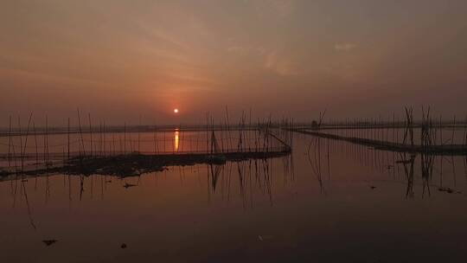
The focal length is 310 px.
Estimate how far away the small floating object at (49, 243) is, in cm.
598.8
